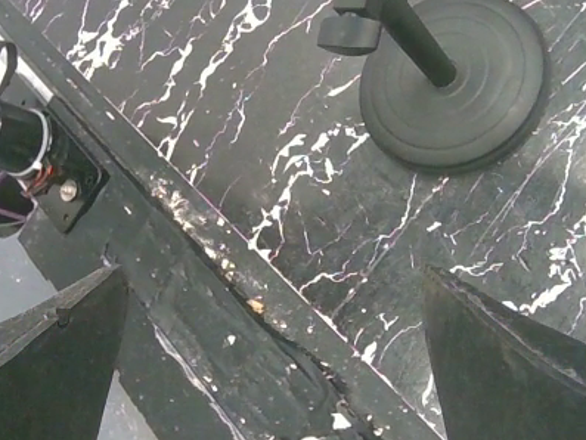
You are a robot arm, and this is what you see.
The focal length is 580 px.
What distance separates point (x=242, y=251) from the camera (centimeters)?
Around 42.2 centimeters.
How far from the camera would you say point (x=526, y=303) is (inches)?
I'd estimate 12.6 inches.
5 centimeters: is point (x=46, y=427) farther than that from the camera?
yep
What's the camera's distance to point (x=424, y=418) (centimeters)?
Point (x=424, y=418) sits about 33.8 centimeters away.
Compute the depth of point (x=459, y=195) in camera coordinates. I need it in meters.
About 0.347 meters from the camera.
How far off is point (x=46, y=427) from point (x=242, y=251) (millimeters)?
Close to 324 millimeters.
